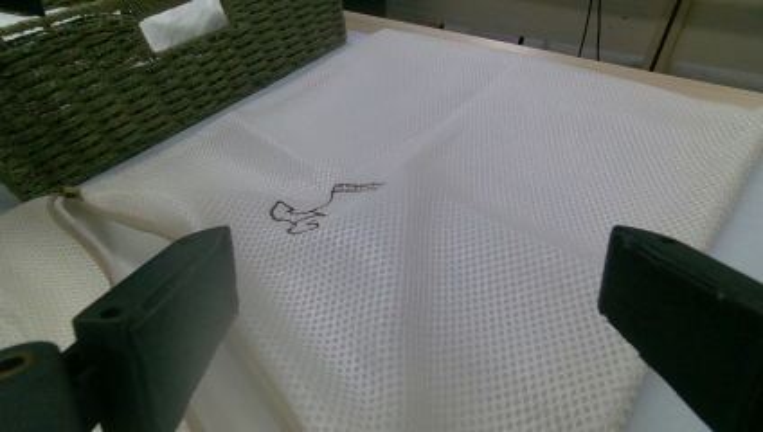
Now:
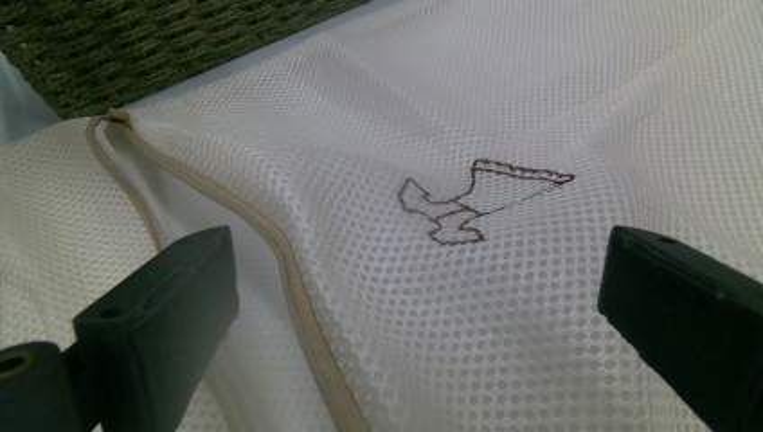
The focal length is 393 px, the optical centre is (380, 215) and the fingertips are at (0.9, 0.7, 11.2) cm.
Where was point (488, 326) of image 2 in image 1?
[319, 274]
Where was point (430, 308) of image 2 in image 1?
[286, 272]
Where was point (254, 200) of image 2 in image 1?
[173, 227]
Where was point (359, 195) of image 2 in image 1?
[242, 214]
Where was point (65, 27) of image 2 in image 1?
[26, 134]
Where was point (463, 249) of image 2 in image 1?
[305, 234]
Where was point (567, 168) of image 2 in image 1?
[387, 180]
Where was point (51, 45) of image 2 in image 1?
[14, 148]
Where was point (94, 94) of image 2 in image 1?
[49, 180]
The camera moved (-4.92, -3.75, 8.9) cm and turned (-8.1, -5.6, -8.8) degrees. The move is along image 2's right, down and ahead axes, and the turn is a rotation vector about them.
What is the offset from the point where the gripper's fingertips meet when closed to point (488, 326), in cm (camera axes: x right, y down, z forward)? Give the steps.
Same point in image 1: (319, 274)
Lens distortion: small
Corrected for the turn = (319, 274) rotated by (8.1, 5.6, 8.8) degrees = (354, 211)
Shift in x = 354 − 488 = -134 px
Pixels from centre = 354 − 380 = -26 px
Depth = (focal length × move right − pixels from centre × move ahead) / shift = (393 × (-4.92) − (-26) × 8.9) / (-134) = (-1933.56 − (-231.4)) / (-134) = -1702.16 / (-134) = 12.7 cm
Right of the camera = (x − centre x) × depth / focal length = (488 − 380) × 12.7 / 393 = 3.5 cm
Down from the camera = (y − centre y) × depth / focal length = (326 − 215) × 12.7 / 393 = 3.6 cm
From the fingertips = (right, down, depth) − fingertips = (3.5, 3.6, 12.7) − (0.9, 0.7, 11.2) = (2.6, 2.9, 1.5) cm
If I closed now, would that point be between the fingertips? no
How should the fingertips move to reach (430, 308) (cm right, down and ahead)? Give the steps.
Same point in image 1: (286, 272)
Lens distortion: small
Corrected for the turn = (286, 272) rotated by (8.1, 5.6, 8.8) degrees = (323, 204)
Shift in x = 323 − 430 = -107 px
Pixels from centre = 323 − 380 = -57 px
Depth = (focal length × move right − pixels from centre × move ahead) / shift = (393 × (-4.92) − (-57) × 8.9) / (-107) = (-1933.56 − (-507.3)) / (-107) = -1426.26 / (-107) = 13.3 cm
Right of the camera = (x − centre x) × depth / focal length = (430 − 380) × 13.3 / 393 = 1.7 cm
Down from the camera = (y − centre y) × depth / focal length = (308 − 215) × 13.3 / 393 = 3.1 cm
From the fingertips = (right, down, depth) − fingertips = (1.7, 3.1, 13.3) − (0.9, 0.7, 11.2) = (0.8, 2.4, 2.1) cm
If I closed now, would that point be between the fingertips? no
